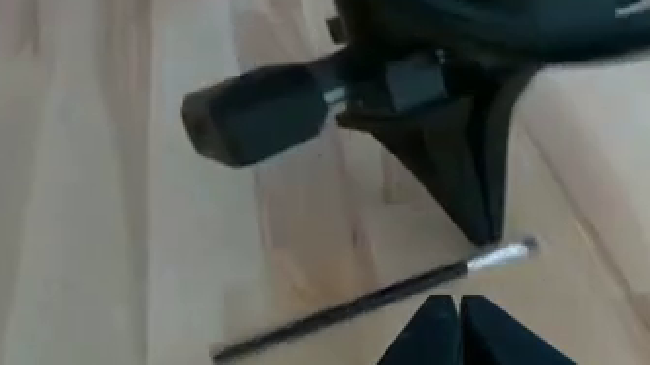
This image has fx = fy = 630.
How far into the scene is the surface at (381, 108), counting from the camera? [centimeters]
22.1 cm

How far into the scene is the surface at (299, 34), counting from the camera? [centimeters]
37.7 cm

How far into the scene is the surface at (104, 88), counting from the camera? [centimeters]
33.3 cm

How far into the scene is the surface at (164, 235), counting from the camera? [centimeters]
26.6 cm

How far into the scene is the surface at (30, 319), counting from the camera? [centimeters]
23.6 cm

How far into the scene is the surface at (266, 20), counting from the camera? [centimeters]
38.6 cm

